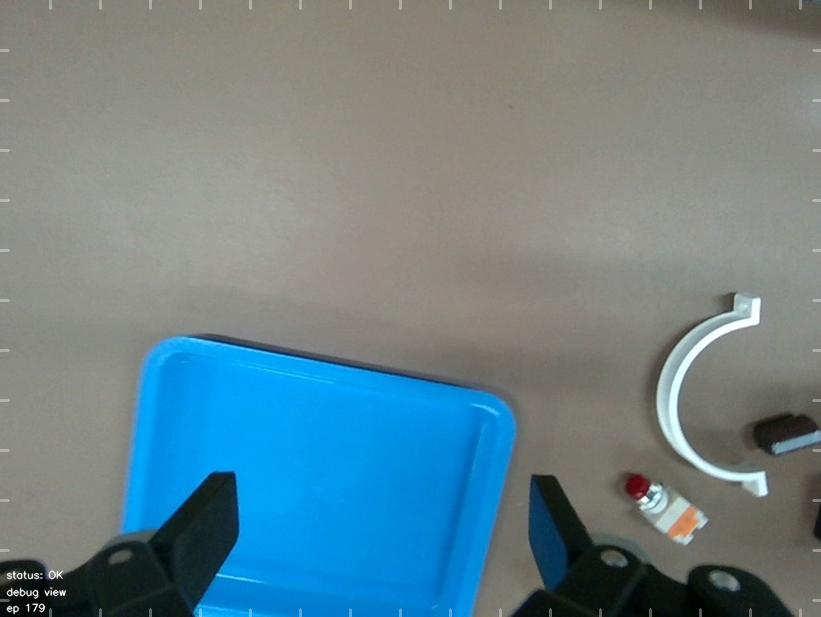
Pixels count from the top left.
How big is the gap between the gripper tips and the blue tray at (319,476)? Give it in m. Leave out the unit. 0.333
